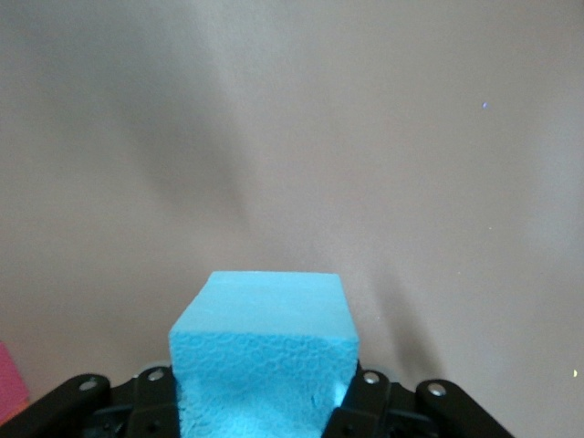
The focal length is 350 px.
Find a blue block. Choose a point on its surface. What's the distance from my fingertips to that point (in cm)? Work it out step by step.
Where the fingertips would meet: pixel (272, 356), depth ~ 16.4 cm
Blue block: pixel (265, 344), depth ~ 10.6 cm
Ahead = object depth - fingertip depth = 10.6 - 16.4 = -5.8 cm
Right of the fingertips ~ 0.1 cm
Down from the fingertips ~ -2.6 cm
Total distance = sqrt(ahead**2 + right**2 + down**2) = sqrt((-5.8)**2 + 0.1**2 + (-2.6)**2) = 6.4 cm
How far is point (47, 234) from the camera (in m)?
0.328
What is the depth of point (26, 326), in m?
0.336
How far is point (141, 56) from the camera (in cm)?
31.7
